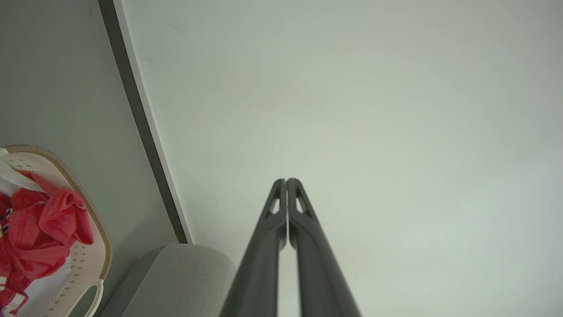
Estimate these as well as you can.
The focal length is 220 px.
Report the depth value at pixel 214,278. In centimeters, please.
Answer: 60.5 centimeters
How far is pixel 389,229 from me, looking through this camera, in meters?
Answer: 0.877 meters
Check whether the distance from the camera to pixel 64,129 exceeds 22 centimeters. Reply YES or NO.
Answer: YES
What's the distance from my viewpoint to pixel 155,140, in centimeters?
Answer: 69.9 centimeters
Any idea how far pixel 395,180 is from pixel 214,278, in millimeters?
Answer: 674 millimeters
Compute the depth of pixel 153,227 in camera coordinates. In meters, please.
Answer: 0.787 meters
